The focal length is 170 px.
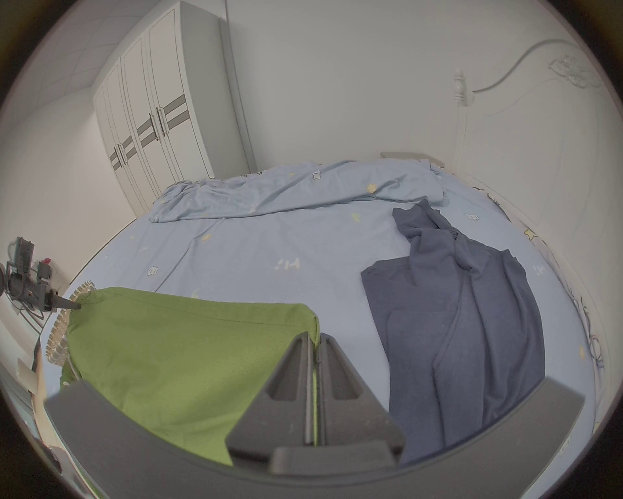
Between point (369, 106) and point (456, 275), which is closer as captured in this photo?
point (456, 275)

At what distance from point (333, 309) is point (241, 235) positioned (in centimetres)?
31.8

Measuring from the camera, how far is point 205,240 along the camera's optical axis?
1.441 ft

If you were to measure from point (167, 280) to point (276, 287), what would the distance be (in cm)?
28.6

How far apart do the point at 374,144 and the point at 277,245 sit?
1.28 m

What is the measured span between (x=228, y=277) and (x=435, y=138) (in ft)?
4.95

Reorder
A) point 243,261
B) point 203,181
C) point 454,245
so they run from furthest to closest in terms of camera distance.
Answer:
1. point 203,181
2. point 243,261
3. point 454,245

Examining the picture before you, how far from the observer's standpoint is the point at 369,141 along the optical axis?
3.803 feet

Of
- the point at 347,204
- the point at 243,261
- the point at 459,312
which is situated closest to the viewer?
the point at 459,312

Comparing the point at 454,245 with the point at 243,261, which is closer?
the point at 454,245

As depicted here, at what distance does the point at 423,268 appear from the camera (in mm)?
251

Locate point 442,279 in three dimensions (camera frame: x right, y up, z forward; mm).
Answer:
(214, -48, 229)

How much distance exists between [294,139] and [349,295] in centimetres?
142.1

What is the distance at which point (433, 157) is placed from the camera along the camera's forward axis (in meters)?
0.99

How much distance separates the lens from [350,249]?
1.103 feet

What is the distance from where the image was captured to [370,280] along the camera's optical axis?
0.27m

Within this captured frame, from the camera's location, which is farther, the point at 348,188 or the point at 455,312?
the point at 348,188

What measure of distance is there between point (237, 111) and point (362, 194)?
1.44m

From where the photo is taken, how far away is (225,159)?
112.1cm

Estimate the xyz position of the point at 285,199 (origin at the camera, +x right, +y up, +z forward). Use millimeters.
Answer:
(-80, 156, 511)

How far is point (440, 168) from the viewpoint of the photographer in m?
0.70

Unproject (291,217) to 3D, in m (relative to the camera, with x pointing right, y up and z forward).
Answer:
(-0.055, 0.089, 0.468)

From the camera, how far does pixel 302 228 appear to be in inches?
16.38
